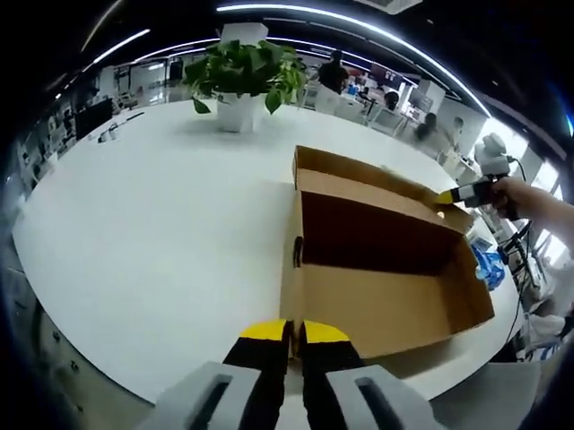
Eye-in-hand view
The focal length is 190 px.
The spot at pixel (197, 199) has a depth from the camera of 28 cm.
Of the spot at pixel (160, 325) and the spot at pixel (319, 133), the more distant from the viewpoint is the spot at pixel (319, 133).
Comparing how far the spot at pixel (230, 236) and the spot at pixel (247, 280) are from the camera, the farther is the spot at pixel (230, 236).
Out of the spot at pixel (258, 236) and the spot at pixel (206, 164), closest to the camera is the spot at pixel (258, 236).
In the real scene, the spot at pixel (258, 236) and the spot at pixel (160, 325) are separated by 17 cm, point to point.
